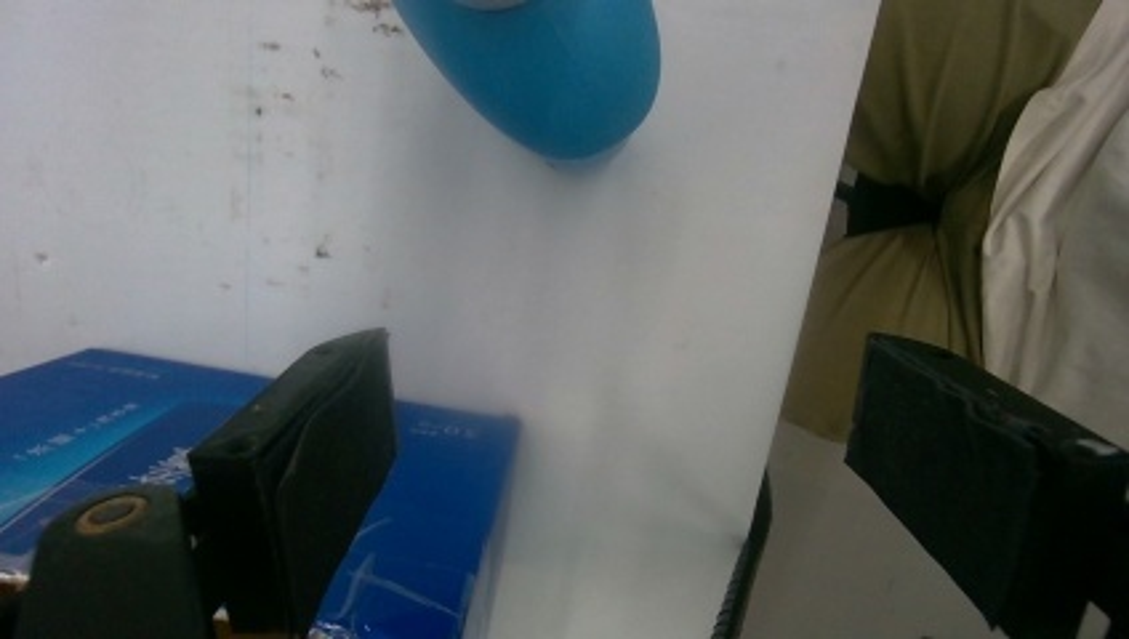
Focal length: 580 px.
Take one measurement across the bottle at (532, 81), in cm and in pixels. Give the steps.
Actual size ≈ 5.2 cm
Edge pixels: (448, 81), (659, 81)
Size in the image = 659 - 448 = 211 px
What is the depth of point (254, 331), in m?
0.318
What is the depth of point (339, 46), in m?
0.284
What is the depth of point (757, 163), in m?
0.291
